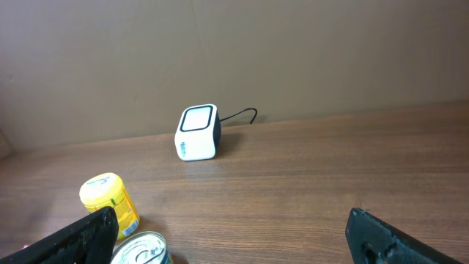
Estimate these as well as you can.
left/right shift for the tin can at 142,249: 11.3cm to the left
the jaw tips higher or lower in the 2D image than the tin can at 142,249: higher
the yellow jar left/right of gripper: left
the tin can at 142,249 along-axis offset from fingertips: 13.4cm
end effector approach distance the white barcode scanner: 40.9cm
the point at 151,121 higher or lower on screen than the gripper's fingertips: higher
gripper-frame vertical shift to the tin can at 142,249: 18.5cm down
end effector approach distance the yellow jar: 19.3cm
